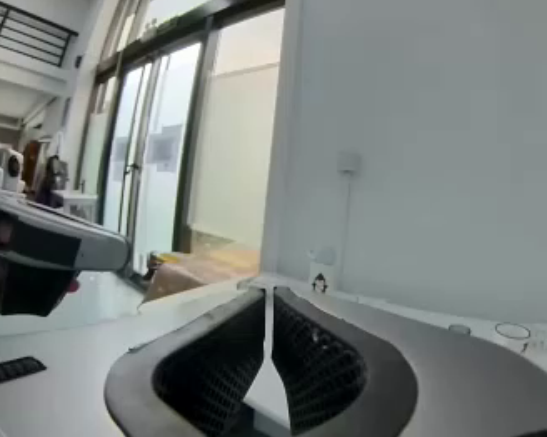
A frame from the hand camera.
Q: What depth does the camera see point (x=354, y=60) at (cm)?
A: About 92.6 centimetres.
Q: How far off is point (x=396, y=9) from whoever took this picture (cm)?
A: It's roughly 80.2 centimetres from the lens.
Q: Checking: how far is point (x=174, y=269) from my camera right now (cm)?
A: Approximately 107.2 centimetres.
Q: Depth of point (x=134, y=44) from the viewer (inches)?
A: Point (x=134, y=44) sits about 93.9 inches away.
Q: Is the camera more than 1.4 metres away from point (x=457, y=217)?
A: no
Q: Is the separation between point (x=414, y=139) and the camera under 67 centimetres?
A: no
